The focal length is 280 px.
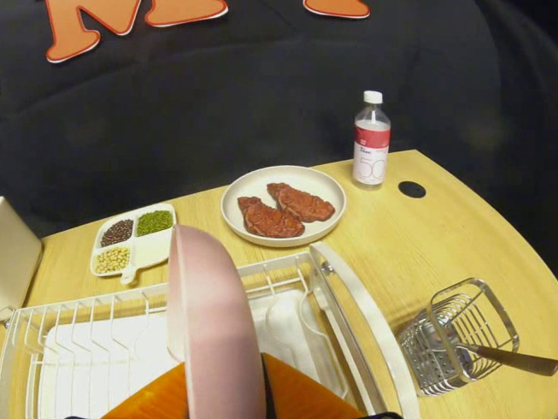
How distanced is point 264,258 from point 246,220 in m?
0.087

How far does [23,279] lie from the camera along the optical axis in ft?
1.022

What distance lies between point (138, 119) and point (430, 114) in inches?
26.51

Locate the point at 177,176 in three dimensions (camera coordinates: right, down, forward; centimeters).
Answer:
(-21.5, -8.6, 57.3)

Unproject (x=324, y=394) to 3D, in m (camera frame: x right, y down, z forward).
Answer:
(0.022, 0.083, 0.088)

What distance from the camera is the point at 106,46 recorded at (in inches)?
13.94

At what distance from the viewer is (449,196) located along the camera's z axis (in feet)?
1.466

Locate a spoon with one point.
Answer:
[515,358]

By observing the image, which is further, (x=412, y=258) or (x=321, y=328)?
(x=412, y=258)

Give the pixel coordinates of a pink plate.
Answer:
(214, 336)

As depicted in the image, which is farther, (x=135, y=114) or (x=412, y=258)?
(x=135, y=114)

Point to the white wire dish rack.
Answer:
(75,344)

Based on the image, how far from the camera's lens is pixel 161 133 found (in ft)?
1.656

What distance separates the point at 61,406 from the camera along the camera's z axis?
0.544ft

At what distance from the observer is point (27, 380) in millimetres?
179

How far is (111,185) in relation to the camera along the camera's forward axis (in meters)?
0.542

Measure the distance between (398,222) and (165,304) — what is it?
1.181 feet

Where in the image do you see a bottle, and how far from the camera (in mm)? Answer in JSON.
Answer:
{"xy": [372, 138], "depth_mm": 416}

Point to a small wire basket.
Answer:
(455,336)

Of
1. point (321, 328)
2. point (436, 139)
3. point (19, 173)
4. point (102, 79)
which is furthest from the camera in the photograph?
point (436, 139)

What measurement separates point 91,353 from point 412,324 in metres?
0.357

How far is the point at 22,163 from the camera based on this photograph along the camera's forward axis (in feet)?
1.407
